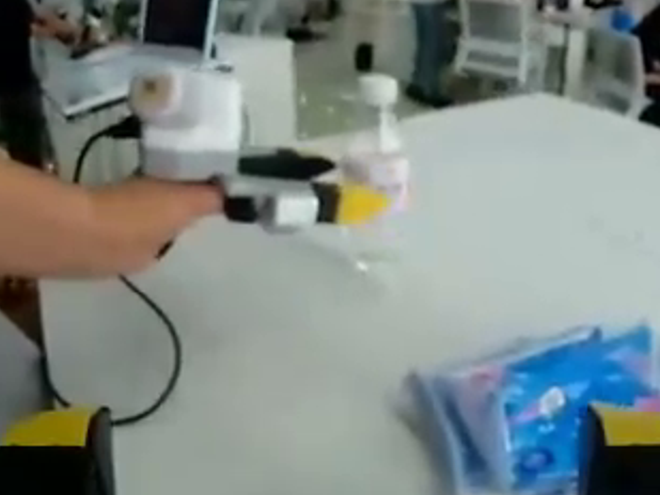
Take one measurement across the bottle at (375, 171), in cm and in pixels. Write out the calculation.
Physical size ≈ 5.7 cm
Edges: (342, 173), (408, 171)
Size in pixels = √((408 − 342)² + (173 − 171)²) = 66 px
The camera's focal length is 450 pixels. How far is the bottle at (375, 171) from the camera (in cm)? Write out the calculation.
Distance = focal length × physical size ÷ size in pixels = 450 × 5.7 ÷ 66 = 38.9 cm
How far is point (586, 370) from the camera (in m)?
0.243
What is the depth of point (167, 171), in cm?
27.0
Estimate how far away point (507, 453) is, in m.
0.206
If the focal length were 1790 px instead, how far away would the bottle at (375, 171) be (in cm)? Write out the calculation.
Distance = focal length × physical size ÷ size in pixels = 1790 × 5.7 ÷ 66 = 154.6 cm
